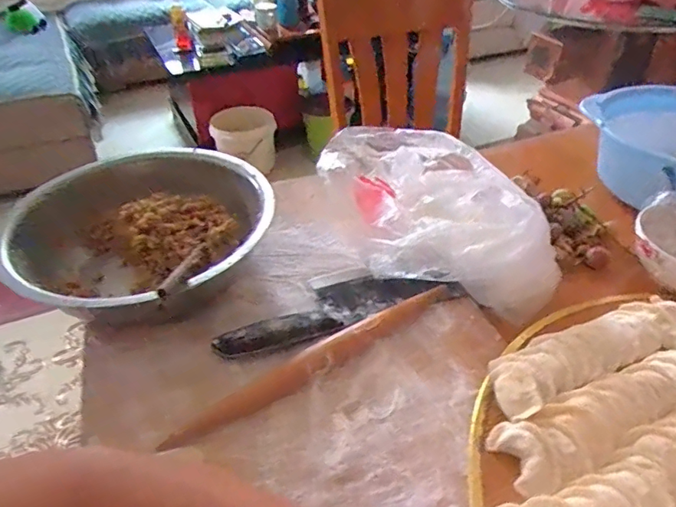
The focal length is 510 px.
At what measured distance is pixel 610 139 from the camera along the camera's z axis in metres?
0.70

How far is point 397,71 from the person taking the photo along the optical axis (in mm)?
1456

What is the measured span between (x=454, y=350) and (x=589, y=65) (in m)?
1.85

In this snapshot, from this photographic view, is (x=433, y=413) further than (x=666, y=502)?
Yes

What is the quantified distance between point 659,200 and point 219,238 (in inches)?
20.80

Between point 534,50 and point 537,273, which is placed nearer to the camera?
point 537,273

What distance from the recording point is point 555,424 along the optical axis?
0.41 m

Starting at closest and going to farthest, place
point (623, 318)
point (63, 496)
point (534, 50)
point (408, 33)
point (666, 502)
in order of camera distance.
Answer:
1. point (63, 496)
2. point (666, 502)
3. point (623, 318)
4. point (408, 33)
5. point (534, 50)

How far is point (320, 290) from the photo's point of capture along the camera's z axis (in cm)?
55.0

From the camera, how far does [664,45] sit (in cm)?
185.1

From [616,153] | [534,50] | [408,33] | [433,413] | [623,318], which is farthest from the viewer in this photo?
[534,50]

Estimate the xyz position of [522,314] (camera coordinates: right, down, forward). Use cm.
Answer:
(20.3, 6.7, 56.5)

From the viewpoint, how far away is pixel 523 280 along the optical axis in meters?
0.55

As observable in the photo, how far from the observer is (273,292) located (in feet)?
1.86

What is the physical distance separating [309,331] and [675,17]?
189.5 cm

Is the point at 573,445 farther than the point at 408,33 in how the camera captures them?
No

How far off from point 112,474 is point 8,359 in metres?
1.33

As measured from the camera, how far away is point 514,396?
42.7cm

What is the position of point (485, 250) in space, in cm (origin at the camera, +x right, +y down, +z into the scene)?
(14.5, -0.3, 50.4)

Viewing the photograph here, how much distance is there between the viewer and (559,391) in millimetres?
437

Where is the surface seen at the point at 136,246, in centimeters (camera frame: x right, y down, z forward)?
(-22.3, -0.7, 56.9)

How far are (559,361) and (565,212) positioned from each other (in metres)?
0.27

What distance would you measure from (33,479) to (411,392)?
310 millimetres
